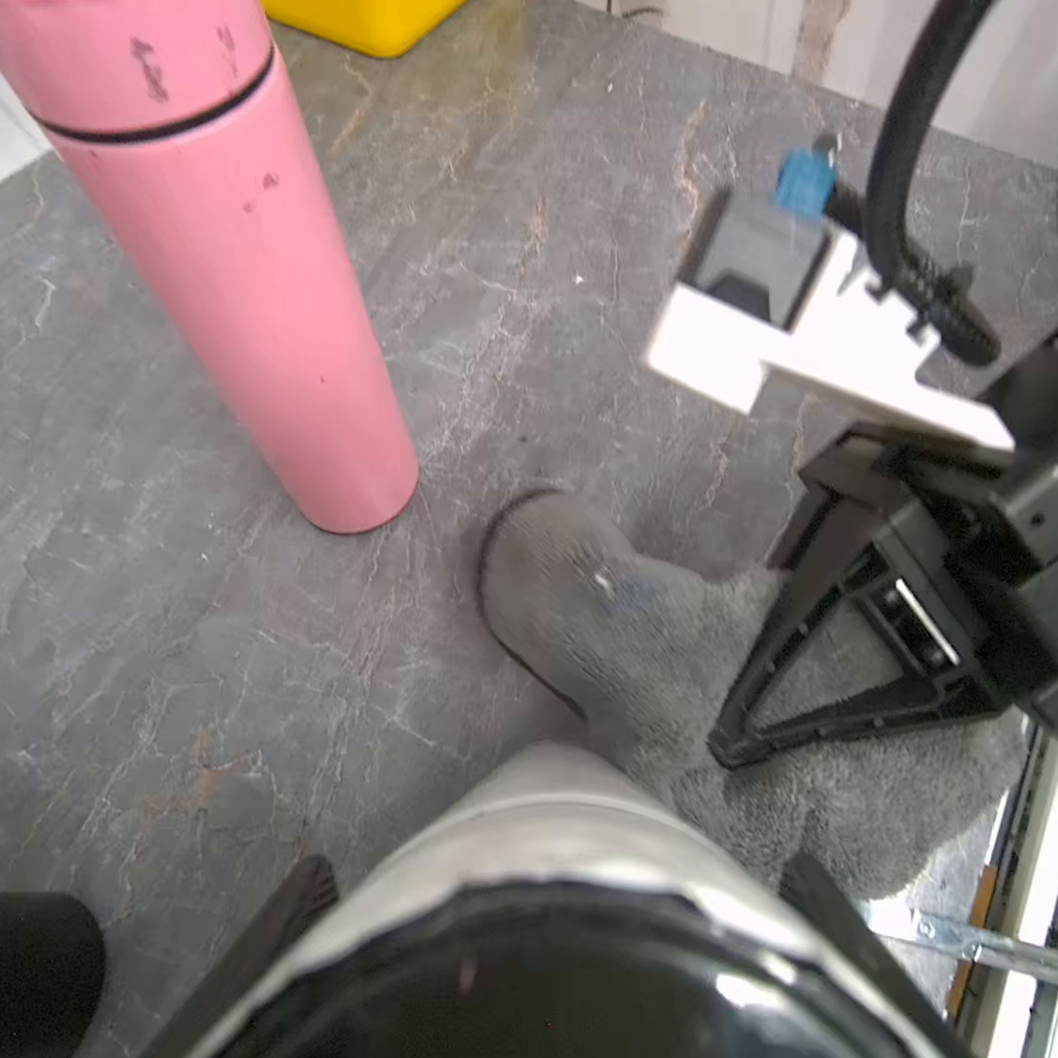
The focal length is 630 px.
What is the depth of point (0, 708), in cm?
27.5
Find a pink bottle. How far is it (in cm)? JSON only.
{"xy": [146, 72], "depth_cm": 14.1}
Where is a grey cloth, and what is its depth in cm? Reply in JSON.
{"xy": [635, 636], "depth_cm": 18.5}
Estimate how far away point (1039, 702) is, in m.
0.150
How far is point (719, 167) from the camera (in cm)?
45.3
